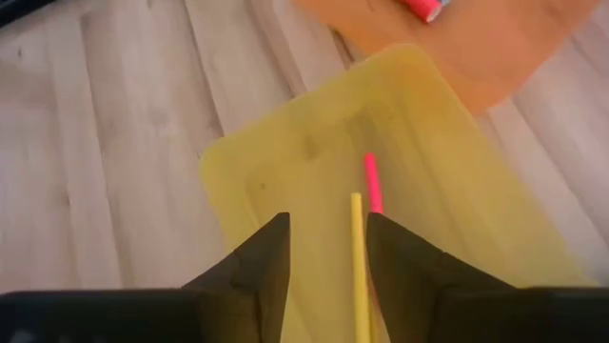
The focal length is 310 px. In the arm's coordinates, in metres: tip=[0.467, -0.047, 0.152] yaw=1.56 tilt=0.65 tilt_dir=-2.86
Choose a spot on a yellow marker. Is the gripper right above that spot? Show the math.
Yellow marker: pixel (357, 252)
Where the gripper would land: (354, 242)
Offset right in the picture ≈ 0.002 m
Offset up in the picture ≈ -0.009 m
Picture right, in the arm's axes = (cos(yaw), sin(yaw)) = (cos(1.56), sin(1.56)) = (0.011, 1.000)
Picture up, in the arm's axes = (-sin(yaw), cos(yaw)) = (-1.000, 0.011)
Move = offset right × picture right + offset up × picture up = 0.002 × (0.011, 1.000) + (-0.009) × (-1.000, 0.011) = (0.009, 0.002) m
Goal = tip + move = (0.467, -0.047) + (0.009, 0.002) = (0.476, -0.045) m
Distance to move = √(0.009² + 0.002²) = 0.009 m
Lined up (within 0.02 m)? 0.009 < 0.02, so yes
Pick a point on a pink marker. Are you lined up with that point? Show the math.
Pink marker: pixel (372, 184)
Where the gripper would land: (354, 242)
Offset right in the picture ≈ 0.017 m
Offset up in the picture ≈ 0.048 m
Picture right, in the arm's axes = (cos(yaw), sin(yaw)) = (cos(1.56), sin(1.56)) = (0.011, 1.000)
Picture up, in the arm's axes = (-sin(yaw), cos(yaw)) = (-1.000, 0.011)
Move = offset right × picture right + offset up × picture up = 0.017 × (0.011, 1.000) + 0.048 × (-1.000, 0.011) = (-0.048, 0.018) m
Goal = tip + move = (0.467, -0.047) + (-0.048, 0.018) = (0.419, -0.029) m
Distance to move = √((-0.048)² + 0.018²) = 0.051 m
Lined up (within 0.02 m)? 0.051 ≥ 0.02, so no
